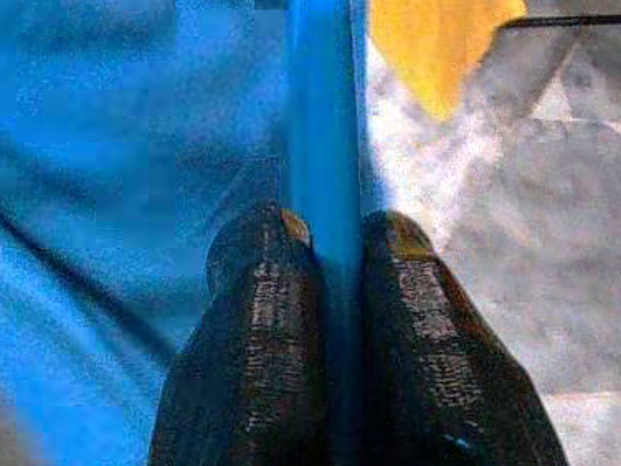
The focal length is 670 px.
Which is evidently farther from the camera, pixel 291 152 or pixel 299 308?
pixel 291 152

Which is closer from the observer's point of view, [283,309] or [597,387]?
[283,309]

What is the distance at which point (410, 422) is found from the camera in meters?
0.063

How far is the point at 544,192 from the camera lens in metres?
1.002

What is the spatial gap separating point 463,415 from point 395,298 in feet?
0.046

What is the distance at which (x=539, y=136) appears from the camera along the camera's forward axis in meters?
1.072

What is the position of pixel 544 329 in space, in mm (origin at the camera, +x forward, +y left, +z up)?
(875, -298, -123)

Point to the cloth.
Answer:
(0, 71)

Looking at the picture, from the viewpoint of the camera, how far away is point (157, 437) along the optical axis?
0.062 m

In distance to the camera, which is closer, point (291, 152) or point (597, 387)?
point (291, 152)

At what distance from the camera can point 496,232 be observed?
3.200 ft

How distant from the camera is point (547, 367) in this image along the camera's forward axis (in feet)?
2.780

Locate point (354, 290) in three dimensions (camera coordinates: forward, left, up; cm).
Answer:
(7.7, -0.5, -0.6)

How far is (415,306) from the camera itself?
0.230 feet

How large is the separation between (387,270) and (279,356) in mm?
18

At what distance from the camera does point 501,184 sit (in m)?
1.026

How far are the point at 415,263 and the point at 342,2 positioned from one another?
2.29 inches

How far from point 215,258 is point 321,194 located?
0.017 m
